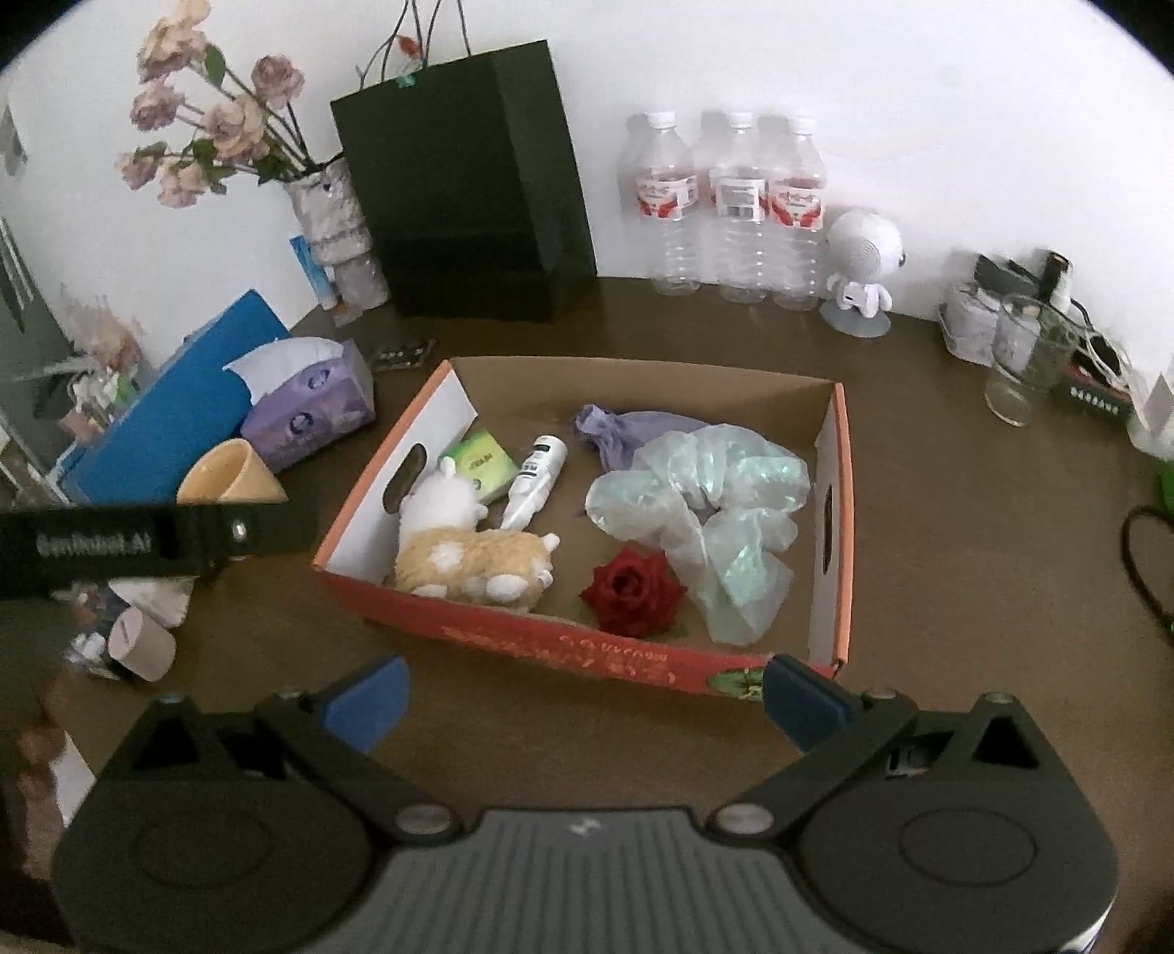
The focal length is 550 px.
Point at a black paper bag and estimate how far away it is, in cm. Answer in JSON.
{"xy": [462, 160], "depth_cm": 45.7}
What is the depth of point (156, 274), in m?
1.001
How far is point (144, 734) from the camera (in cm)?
6.1
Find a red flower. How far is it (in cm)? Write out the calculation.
Position in the image: (633, 594)
Endpoints: (612, 559), (659, 632)
Apparent span = sqrt((659 - 612)^2 + (632 - 559)^2) = 87 px
Actual span: about 5.3 cm
Distance = focal length * actual span / apparent span = 550 * 5.3 / 87 = 33.5 cm
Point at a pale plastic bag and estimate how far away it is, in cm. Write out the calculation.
Position in the image: (711, 498)
Endpoints: (648, 443), (790, 582)
Apparent span = sqrt((790 - 648)^2 + (582 - 443)^2) = 199 px
Actual span: about 12.9 cm
Distance = focal length * actual span / apparent span = 550 * 12.9 / 199 = 35.7 cm
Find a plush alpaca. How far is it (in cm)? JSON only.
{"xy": [446, 561], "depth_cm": 33.5}
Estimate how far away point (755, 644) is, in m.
0.327
